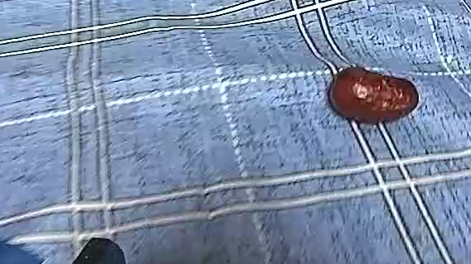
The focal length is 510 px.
Q1. For horizontal centring in the photo, must the dark red date travel left or right?
A1. left

Q2. Is the dark red date slimmer than 0.054 metres? True or false?
A2. true

